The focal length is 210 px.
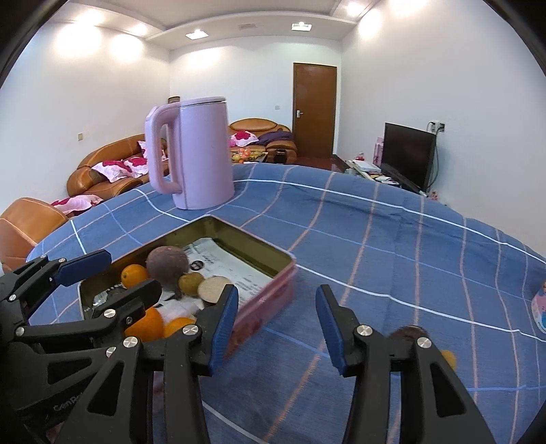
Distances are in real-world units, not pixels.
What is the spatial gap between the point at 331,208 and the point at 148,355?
1.100ft

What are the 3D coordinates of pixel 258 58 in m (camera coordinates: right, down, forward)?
(-0.324, -3.444, 3.013)

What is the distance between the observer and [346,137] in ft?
10.929

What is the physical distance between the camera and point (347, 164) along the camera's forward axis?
3.348m

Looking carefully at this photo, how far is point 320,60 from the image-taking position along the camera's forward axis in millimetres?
3015

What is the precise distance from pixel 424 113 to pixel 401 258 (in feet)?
5.839

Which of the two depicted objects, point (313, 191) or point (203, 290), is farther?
point (313, 191)

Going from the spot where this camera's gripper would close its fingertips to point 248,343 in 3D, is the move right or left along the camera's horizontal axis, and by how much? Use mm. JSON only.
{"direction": "left", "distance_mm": 24}

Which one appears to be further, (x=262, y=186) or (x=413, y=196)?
(x=262, y=186)

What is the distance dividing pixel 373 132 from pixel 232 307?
9.407 feet

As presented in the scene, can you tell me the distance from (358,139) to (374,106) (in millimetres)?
712

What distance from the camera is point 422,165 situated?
119.6 cm

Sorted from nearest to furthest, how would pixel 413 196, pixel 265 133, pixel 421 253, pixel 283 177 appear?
pixel 421 253
pixel 413 196
pixel 283 177
pixel 265 133

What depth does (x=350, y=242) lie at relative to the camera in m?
0.296

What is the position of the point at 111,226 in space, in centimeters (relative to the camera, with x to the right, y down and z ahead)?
(-31.5, -1.6, 31.4)

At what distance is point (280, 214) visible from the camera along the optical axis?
365 millimetres

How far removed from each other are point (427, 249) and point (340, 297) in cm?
18.1

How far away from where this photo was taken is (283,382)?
0.444 feet

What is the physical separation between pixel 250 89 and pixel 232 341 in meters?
4.360

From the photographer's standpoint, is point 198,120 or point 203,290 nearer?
point 203,290

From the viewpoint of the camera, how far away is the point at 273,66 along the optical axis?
10.189ft

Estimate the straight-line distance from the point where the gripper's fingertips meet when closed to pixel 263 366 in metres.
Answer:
0.074

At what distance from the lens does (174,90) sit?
10.678 feet

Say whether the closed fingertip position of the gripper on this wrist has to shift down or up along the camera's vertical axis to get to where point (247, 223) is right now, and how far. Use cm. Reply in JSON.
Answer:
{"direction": "up", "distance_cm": 5.6}

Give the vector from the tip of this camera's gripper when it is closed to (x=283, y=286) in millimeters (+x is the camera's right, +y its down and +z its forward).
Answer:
(6, 9, 53)

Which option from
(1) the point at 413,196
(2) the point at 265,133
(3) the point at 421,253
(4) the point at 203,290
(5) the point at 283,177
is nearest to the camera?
(4) the point at 203,290

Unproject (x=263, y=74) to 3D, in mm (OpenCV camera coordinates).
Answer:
(-230, -3110, 3208)
